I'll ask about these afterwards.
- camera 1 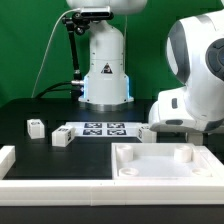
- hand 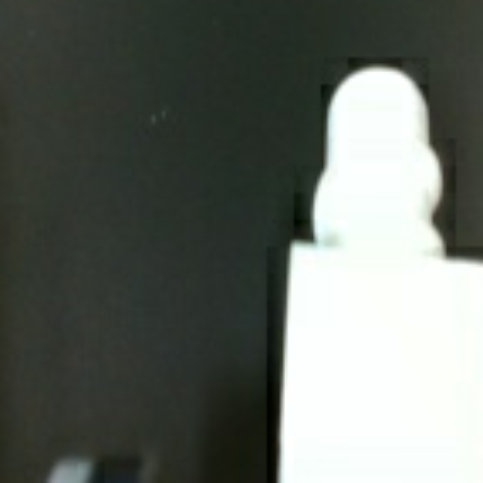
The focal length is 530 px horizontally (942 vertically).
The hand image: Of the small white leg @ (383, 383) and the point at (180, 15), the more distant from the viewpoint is the point at (180, 15).
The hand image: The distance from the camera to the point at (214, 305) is 11cm.
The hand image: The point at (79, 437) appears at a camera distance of 11cm.
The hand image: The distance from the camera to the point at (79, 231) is 12cm.
